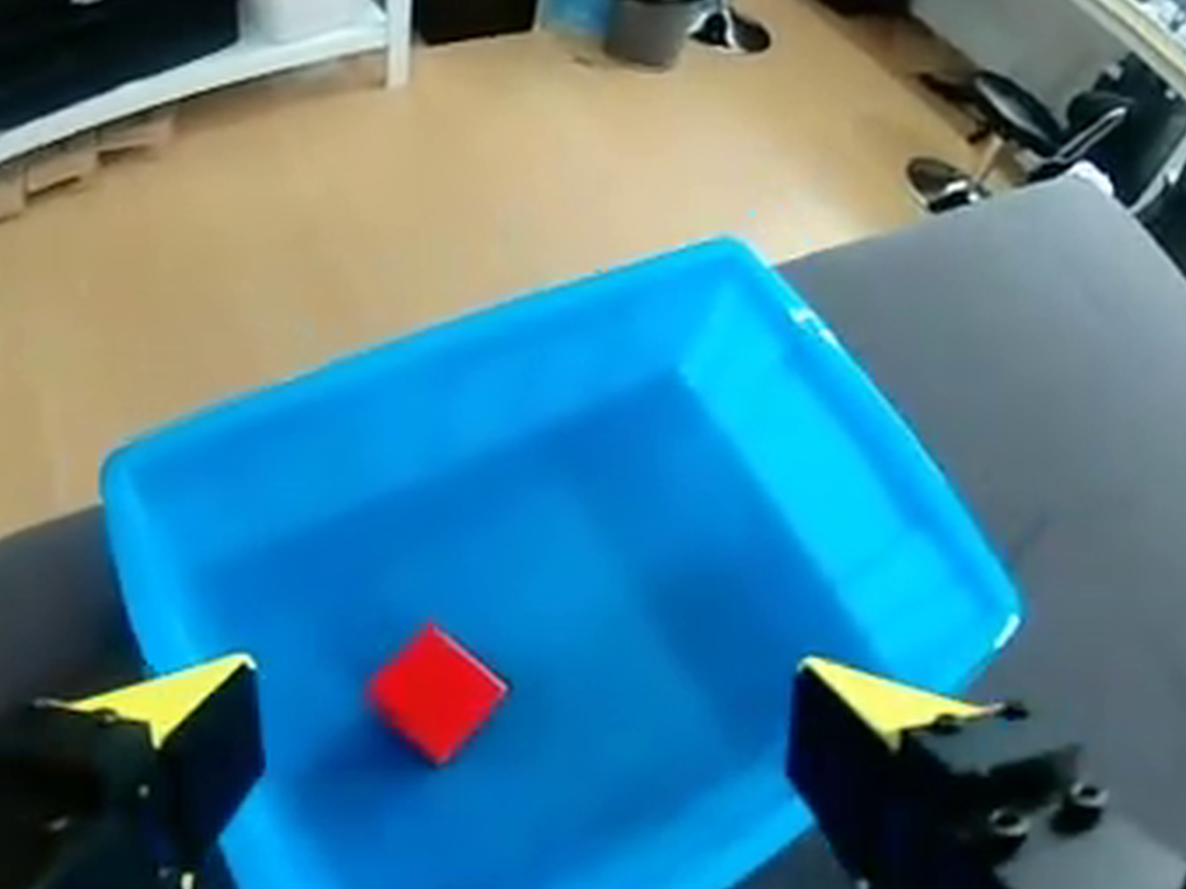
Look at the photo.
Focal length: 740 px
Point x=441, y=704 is 37 mm above the tabletop.
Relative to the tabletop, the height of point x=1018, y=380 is 0 mm.
